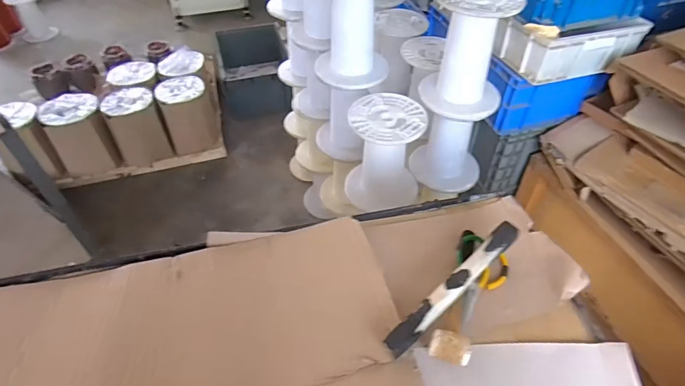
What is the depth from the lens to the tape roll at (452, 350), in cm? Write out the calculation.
Edges: (429, 341), (471, 353)
Actual span across the view ≈ 6.8 cm
Span in the image = √((471 - 429)² + (353 - 341)²) = 44 px
Focal length ≈ 410 px
Distance = focal length × actual span / span in the image = 410 × 6.8 / 44 = 63.4 cm
